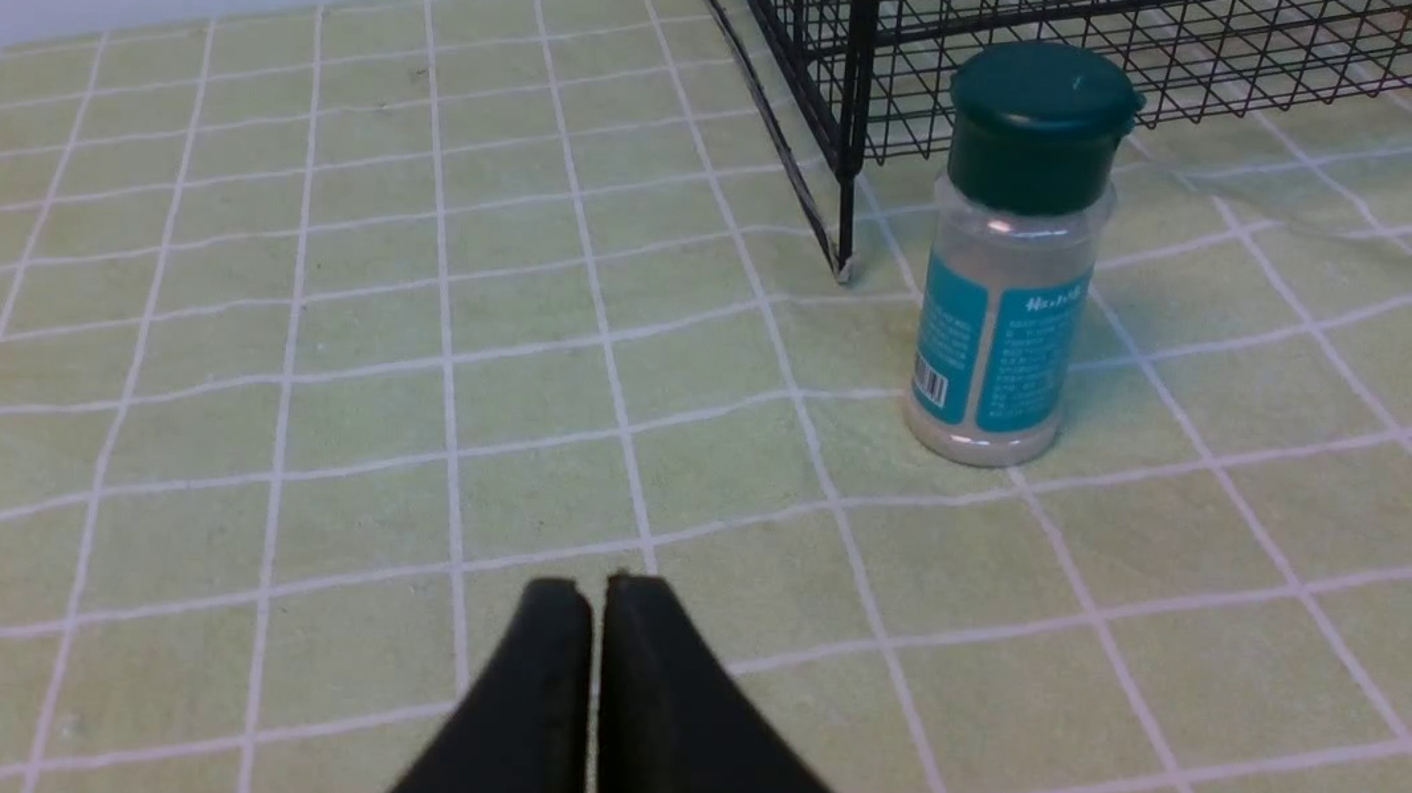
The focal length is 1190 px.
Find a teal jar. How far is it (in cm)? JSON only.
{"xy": [1044, 98], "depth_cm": 24.8}
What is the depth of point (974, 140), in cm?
25.6
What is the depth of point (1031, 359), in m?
0.284
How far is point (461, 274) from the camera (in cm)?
38.7
